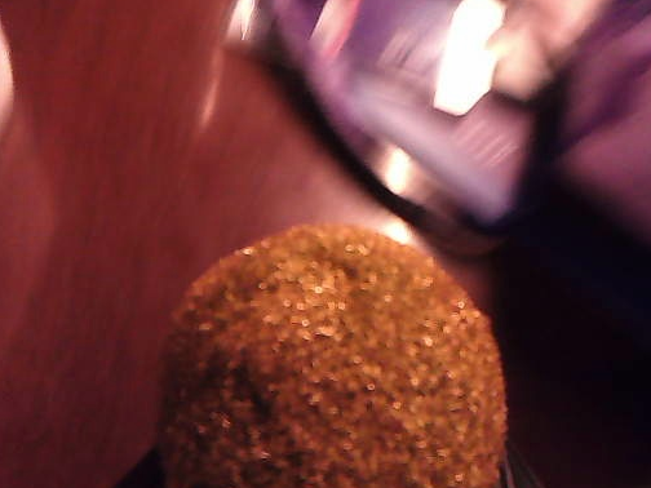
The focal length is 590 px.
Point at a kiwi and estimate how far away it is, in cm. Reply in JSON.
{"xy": [335, 385], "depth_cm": 8.2}
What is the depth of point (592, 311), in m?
0.231
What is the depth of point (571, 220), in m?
0.235
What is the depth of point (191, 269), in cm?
19.0
